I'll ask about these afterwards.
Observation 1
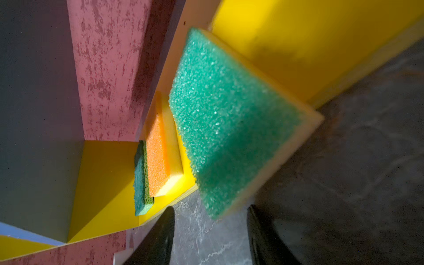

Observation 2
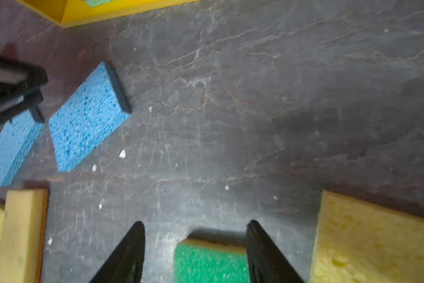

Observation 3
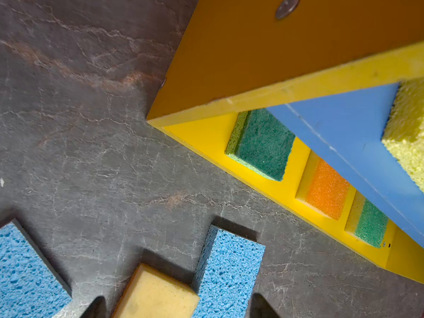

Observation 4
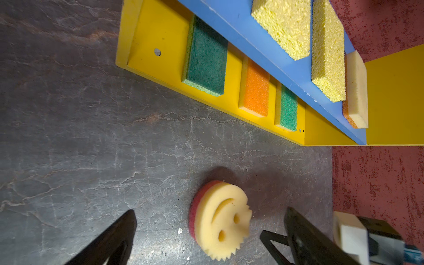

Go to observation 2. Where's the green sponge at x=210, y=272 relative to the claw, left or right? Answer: right
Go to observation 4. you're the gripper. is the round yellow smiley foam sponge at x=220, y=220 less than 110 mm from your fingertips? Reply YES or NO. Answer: NO
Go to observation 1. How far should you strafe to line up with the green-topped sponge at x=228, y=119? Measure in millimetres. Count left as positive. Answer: -12
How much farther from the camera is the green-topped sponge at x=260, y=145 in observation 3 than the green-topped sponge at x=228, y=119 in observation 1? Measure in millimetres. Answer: 167
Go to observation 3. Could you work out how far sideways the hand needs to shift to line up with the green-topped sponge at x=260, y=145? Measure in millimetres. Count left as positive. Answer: -87
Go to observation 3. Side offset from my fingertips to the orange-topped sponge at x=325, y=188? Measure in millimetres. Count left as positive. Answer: -187
